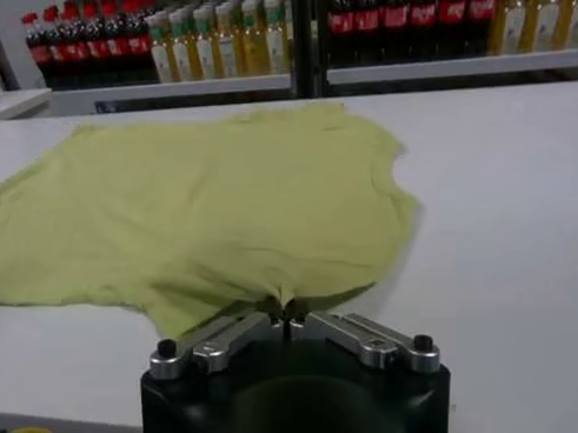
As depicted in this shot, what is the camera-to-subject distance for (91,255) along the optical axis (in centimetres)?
35.7

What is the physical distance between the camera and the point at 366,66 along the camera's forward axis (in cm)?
110.9

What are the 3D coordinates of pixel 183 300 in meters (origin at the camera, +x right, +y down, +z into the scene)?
(-0.081, 0.064, 0.292)

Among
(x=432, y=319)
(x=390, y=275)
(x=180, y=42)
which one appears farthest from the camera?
(x=180, y=42)

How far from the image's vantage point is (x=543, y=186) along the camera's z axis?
0.392 metres

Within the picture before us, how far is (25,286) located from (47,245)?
5.9 centimetres

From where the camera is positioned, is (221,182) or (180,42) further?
(180,42)

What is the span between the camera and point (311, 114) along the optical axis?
609 millimetres

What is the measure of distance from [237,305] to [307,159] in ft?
0.812

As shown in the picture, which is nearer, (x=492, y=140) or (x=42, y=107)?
(x=492, y=140)

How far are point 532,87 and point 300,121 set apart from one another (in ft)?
1.215

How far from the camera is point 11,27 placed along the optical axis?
1785 mm

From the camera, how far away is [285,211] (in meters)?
0.390

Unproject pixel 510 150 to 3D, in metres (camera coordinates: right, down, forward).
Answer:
(0.256, -0.077, 0.463)

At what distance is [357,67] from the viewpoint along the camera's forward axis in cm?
110.8

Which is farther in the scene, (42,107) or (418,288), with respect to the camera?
(42,107)

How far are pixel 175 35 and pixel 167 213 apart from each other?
3.123 ft

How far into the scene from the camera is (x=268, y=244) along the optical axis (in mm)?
344

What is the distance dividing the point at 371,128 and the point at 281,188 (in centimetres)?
18.6

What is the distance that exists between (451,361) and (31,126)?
819 millimetres

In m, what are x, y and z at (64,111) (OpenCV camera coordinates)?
(-0.774, -0.362, 1.306)

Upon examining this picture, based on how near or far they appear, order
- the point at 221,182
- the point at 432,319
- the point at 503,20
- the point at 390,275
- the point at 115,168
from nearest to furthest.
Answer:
the point at 432,319
the point at 390,275
the point at 221,182
the point at 115,168
the point at 503,20

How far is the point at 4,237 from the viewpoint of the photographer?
0.398 m
